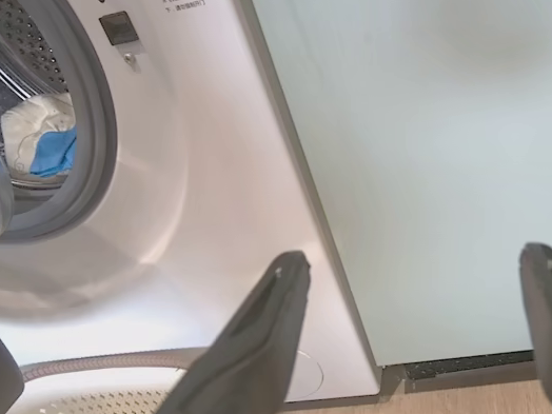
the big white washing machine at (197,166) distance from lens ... 45 centimeters
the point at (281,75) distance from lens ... 38 centimeters
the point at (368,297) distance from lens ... 50 centimeters
